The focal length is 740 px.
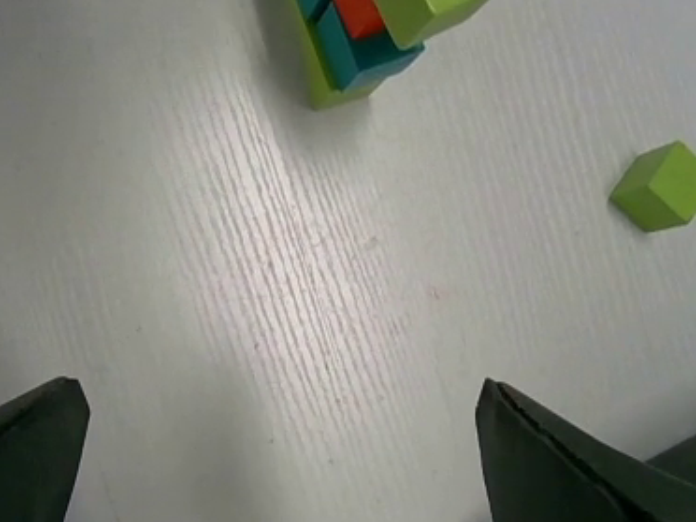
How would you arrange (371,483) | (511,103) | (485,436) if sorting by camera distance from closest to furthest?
1. (485,436)
2. (371,483)
3. (511,103)

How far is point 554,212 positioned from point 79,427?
0.22m

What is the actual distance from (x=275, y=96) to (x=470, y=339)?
0.12 m

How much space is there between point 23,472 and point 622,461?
92mm

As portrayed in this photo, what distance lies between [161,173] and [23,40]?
0.222 ft

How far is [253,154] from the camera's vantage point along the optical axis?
0.922ft

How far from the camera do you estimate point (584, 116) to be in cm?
31.9

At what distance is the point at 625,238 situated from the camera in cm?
31.9

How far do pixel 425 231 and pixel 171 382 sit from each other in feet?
0.38

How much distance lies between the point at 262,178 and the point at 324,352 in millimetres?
70

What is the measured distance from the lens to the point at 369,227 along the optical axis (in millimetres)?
290

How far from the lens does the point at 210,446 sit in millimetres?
266

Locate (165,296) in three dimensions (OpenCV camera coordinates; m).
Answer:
(-0.067, 0.013, 0.267)

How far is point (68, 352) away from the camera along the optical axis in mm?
256

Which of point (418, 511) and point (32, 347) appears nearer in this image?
point (32, 347)

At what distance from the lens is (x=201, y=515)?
0.26 m

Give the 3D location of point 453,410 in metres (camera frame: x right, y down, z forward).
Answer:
(0.042, 0.060, 0.292)

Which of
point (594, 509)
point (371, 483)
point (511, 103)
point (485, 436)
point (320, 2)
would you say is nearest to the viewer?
point (594, 509)

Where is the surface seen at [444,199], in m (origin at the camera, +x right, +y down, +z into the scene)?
(0.038, -0.024, 0.299)

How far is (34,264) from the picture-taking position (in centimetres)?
25.6

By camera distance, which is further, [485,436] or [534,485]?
[485,436]

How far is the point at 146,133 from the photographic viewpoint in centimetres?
27.1

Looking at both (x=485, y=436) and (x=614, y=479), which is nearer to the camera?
(x=614, y=479)
